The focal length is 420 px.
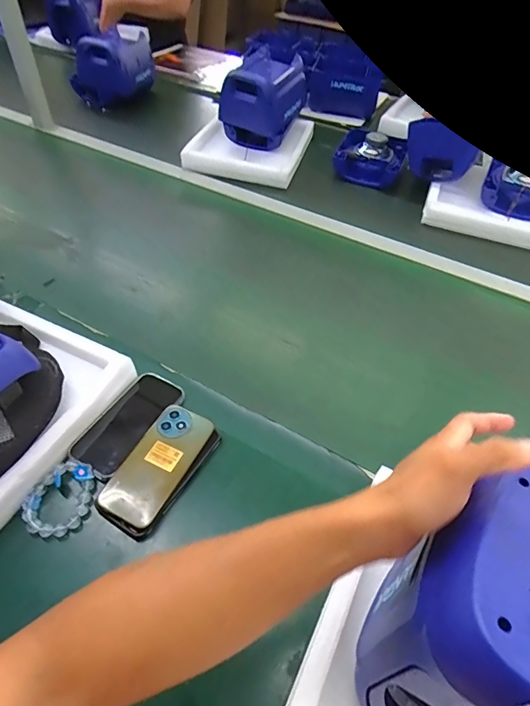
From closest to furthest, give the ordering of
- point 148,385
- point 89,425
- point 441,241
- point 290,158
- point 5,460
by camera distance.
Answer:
1. point 5,460
2. point 89,425
3. point 148,385
4. point 441,241
5. point 290,158

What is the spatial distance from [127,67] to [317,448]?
1.463 m

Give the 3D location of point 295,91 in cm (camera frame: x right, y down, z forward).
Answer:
(8.7, -73.2, 117.6)

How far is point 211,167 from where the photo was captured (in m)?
1.123

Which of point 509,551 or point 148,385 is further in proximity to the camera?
point 148,385

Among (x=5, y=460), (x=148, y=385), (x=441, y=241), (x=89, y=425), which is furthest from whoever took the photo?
(x=441, y=241)

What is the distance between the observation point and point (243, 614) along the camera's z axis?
275mm

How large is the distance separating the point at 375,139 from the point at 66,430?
1091 millimetres

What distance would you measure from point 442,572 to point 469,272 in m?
0.786

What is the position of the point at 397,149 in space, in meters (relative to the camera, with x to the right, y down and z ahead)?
(0.371, -0.570, 1.178)

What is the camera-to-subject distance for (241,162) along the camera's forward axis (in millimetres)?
1107

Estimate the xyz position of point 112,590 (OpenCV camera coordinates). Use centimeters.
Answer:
(-9.9, 15.4, 27.3)

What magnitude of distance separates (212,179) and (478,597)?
1.115 meters

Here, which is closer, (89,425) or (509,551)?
(509,551)

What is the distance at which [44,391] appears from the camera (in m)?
0.557

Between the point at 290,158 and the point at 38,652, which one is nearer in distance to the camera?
the point at 38,652

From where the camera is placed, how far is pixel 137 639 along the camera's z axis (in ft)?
0.860

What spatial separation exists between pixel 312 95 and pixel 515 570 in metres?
1.536

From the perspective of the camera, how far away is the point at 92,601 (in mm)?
270

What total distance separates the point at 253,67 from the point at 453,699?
4.414 ft

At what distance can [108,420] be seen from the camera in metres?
0.595

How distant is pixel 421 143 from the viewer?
3.555ft

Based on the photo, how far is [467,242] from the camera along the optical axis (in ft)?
3.280
